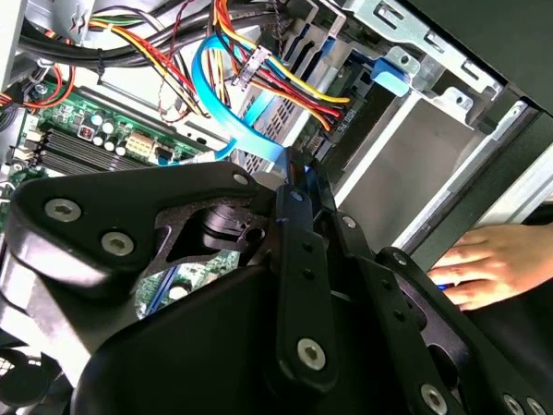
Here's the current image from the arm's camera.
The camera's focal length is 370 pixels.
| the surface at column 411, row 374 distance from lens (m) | 0.07 |
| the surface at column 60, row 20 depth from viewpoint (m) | 0.21 |
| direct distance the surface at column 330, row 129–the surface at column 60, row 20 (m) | 0.18 |
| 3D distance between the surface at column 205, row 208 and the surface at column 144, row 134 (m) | 0.22 |
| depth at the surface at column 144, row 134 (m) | 0.30 |
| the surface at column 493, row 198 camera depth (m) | 0.18 |
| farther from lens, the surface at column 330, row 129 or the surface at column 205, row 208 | surface at column 330, row 129 |
